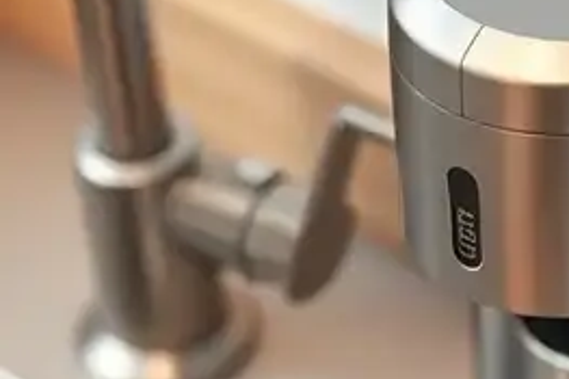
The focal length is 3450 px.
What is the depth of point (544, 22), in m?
0.78
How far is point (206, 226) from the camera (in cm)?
98.6
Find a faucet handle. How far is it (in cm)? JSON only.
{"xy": [280, 211], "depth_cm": 97.8}
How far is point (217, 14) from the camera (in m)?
1.06
